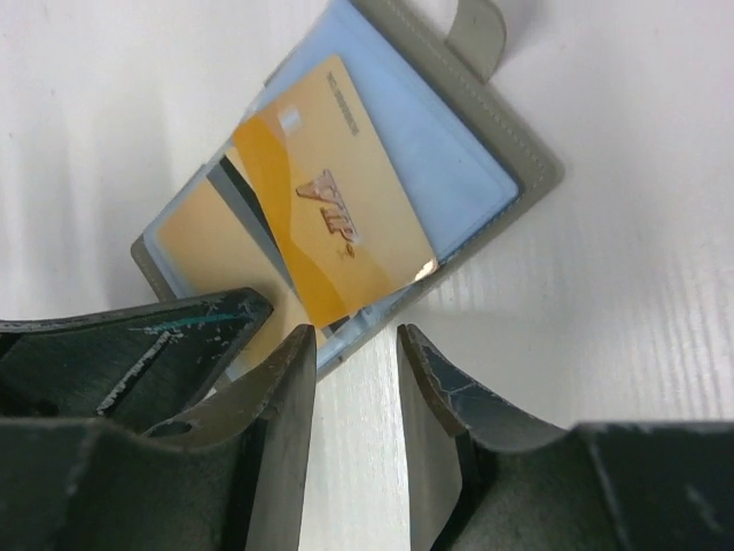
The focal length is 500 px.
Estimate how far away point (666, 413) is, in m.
0.145
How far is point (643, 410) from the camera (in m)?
0.147
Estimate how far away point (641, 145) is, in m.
0.146
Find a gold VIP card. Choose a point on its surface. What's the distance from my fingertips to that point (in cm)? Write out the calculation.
Where the fingertips would meet: pixel (354, 333), depth: about 15.0 cm
Gold VIP card: pixel (320, 175), depth: about 18.2 cm
Forward = object depth - fingertip depth = 18.2 - 15.0 = 3.2 cm
Right of the fingertips: about -1.3 cm
Down from the fingertips: about -5.4 cm
Distance = sqrt(forward^2 + right^2 + down^2) = sqrt(3.2^2 + (-1.3)^2 + (-5.4)^2) = 6.4 cm
